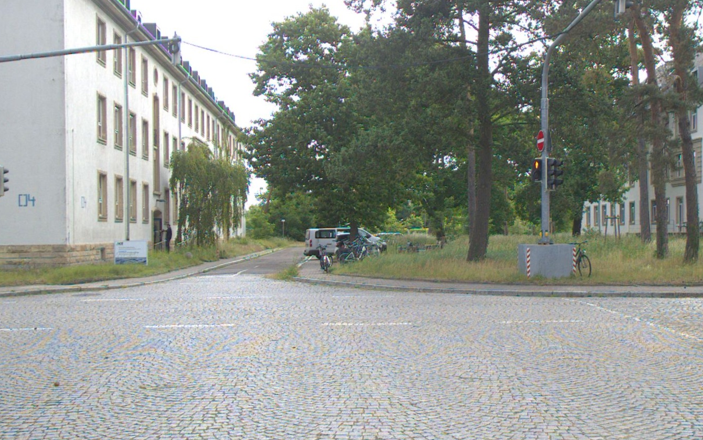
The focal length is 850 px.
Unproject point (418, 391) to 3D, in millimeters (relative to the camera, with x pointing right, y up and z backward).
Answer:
(637, -1557, -8031)

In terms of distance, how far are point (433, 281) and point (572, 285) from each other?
4.42 metres

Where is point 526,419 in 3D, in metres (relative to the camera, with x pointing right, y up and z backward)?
(1.43, -1.55, -6.82)

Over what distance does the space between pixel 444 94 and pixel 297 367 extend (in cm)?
2282

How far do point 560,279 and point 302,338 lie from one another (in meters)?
13.1

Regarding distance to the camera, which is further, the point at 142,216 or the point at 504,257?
the point at 142,216

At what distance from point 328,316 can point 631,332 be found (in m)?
5.45

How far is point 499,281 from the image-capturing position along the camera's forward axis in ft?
79.4

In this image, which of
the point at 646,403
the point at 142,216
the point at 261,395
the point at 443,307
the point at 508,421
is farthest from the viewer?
the point at 142,216

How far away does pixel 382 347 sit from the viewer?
444 inches

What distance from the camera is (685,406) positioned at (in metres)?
7.28

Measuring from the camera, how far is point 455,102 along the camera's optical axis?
30.6 meters

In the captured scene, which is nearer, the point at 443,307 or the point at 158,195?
the point at 443,307

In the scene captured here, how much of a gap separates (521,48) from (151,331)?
21057mm

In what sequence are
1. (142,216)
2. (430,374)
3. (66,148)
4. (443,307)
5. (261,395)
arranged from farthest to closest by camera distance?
(142,216) > (66,148) > (443,307) > (430,374) > (261,395)

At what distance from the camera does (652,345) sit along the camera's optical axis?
11.2 m

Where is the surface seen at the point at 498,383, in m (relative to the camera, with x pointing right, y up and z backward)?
(1.48, -1.57, -8.46)

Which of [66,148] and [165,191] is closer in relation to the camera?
[66,148]

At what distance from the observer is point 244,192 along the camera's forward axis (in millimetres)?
55565

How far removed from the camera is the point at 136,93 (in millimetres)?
47451

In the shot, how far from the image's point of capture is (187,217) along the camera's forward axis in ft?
184

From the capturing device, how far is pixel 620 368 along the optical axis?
943cm

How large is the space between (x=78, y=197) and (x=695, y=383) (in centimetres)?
3213
